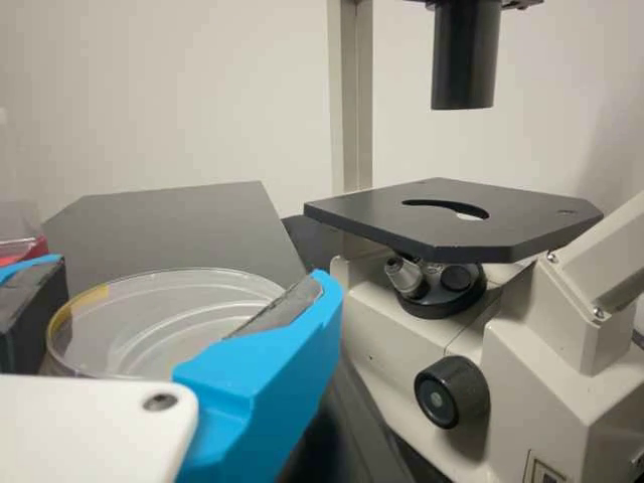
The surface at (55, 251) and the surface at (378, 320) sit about 27 cm from each other.
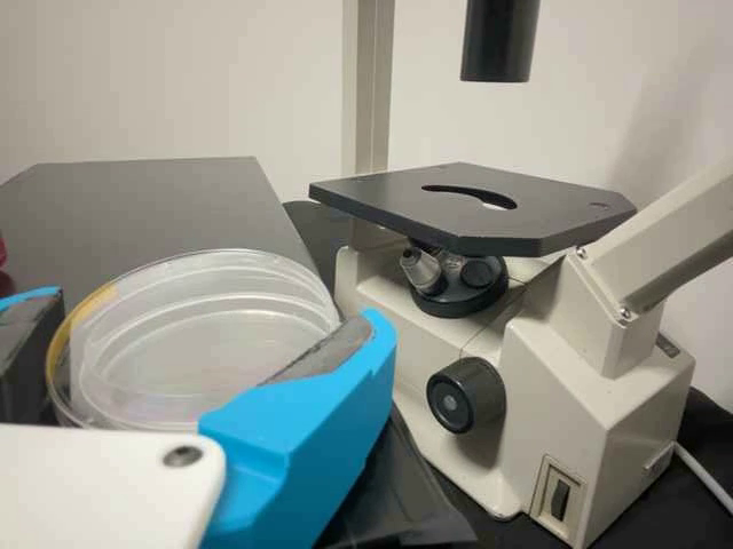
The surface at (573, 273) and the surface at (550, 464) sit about 11 cm from each other.
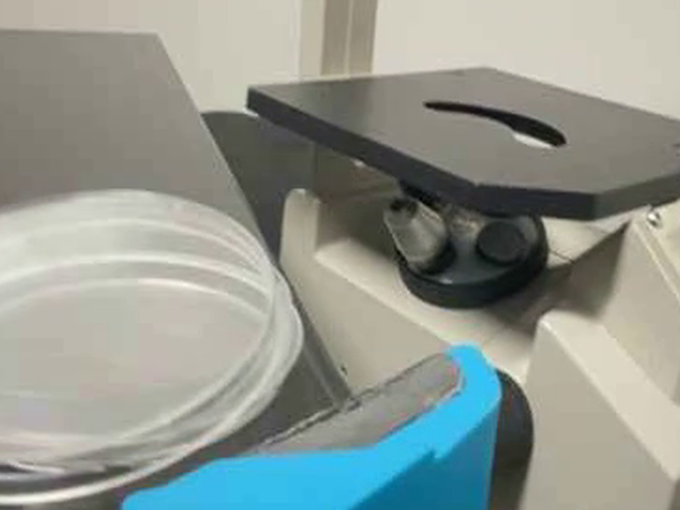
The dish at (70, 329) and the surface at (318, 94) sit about 20 cm from each other.
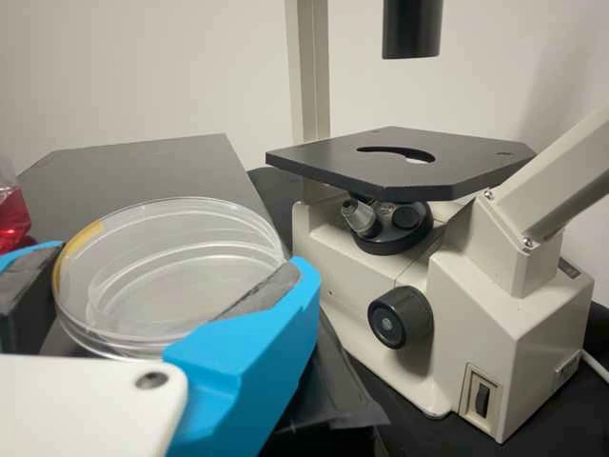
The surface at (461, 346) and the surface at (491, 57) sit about 35 cm from each other.
